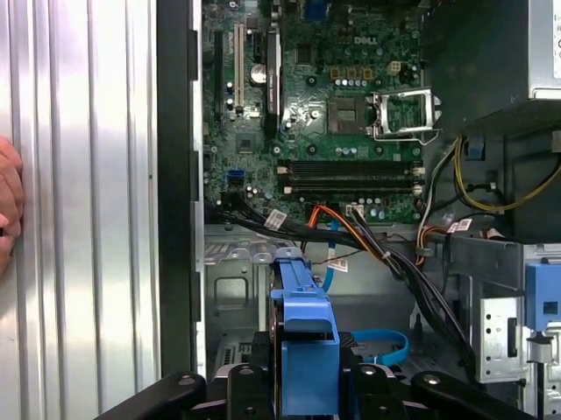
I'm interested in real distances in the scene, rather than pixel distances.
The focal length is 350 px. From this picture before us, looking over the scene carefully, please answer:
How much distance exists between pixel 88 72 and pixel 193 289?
300 mm

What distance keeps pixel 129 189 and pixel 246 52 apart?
0.195m

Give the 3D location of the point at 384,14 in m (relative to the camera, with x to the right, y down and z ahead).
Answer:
(0.119, -0.223, 0.385)

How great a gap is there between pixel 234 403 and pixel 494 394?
10.77 inches

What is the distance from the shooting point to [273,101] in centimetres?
30.5

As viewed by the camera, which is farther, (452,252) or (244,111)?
(244,111)

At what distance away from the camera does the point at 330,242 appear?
1.111 feet

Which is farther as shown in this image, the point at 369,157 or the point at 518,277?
the point at 369,157

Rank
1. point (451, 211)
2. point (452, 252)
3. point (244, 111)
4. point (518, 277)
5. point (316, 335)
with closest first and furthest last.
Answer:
point (316, 335) < point (518, 277) < point (452, 252) < point (244, 111) < point (451, 211)

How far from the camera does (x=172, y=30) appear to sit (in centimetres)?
21.2

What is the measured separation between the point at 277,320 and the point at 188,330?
3.90 inches

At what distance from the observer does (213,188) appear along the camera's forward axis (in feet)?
1.213

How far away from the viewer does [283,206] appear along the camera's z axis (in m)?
0.376

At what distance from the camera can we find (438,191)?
40.1 centimetres

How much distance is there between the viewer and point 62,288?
0.376 meters

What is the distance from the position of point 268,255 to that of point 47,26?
0.364m

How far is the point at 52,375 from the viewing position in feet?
1.230

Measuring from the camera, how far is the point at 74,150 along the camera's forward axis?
376mm

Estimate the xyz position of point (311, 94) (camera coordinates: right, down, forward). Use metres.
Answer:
(0.036, -0.130, 0.379)

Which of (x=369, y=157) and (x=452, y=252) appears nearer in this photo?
(x=452, y=252)

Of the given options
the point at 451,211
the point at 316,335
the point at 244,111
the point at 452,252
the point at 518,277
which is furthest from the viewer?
the point at 451,211

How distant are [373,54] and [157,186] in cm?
29.7

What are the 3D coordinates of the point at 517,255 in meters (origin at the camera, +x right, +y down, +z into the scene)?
(0.176, 0.030, 0.253)
